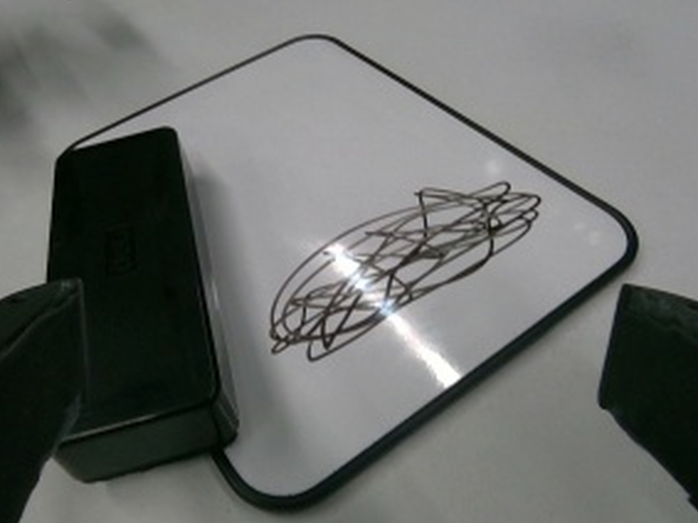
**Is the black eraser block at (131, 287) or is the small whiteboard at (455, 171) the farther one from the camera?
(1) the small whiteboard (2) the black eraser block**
1

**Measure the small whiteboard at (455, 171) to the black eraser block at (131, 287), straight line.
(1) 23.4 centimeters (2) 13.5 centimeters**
2

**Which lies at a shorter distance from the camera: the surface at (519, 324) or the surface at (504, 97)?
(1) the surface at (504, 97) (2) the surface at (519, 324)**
2

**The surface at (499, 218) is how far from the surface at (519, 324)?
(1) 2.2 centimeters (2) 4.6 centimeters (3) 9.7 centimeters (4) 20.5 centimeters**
2

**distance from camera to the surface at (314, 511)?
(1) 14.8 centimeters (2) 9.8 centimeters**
1

